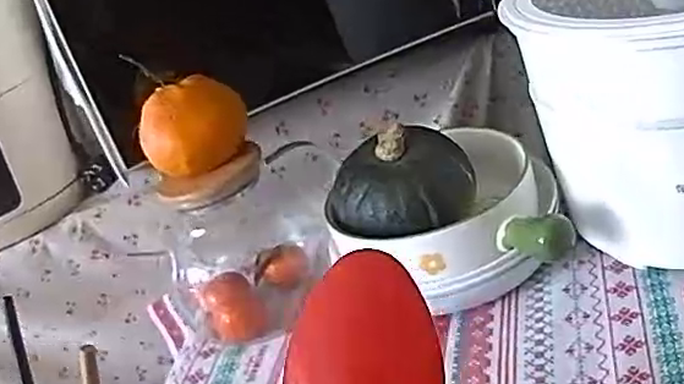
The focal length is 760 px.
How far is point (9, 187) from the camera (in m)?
0.649
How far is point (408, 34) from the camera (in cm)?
66.2
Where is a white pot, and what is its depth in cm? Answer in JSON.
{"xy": [665, 71], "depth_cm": 37.3}
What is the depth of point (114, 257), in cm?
69.4
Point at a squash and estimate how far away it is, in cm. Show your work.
Position in the image: (406, 182)
Edges: (334, 181), (475, 181)
Apparent size = 475 - 334 = 141 px
Real size ≈ 9.5 cm
Distance = focal length · real size / apparent size = 760 · 9.5 / 141 = 51.2 cm
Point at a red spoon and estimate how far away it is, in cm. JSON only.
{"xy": [365, 365], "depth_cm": 12.4}
